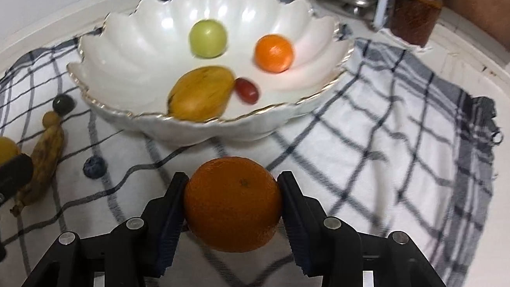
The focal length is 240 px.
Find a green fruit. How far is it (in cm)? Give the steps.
Position in the image: (208, 38)
Endpoints: (188, 39), (227, 39)
Apparent span = 227 - 188 = 39 px
True span ≈ 4.7 cm
Depth = focal length × true span / apparent span = 240 × 4.7 / 39 = 28.9 cm
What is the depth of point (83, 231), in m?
0.141
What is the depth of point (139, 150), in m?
0.199
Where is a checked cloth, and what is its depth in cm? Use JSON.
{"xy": [404, 139], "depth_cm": 19.4}
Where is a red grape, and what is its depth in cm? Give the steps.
Position in the image: (247, 90)
Endpoints: (234, 84), (258, 98)
Apparent span = √((258 - 234)² + (98 - 84)²) = 28 px
True span ≈ 2.6 cm
Depth = focal length × true span / apparent span = 240 × 2.6 / 28 = 22.3 cm
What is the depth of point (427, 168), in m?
0.171
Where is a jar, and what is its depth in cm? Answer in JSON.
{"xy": [416, 10], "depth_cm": 30.9}
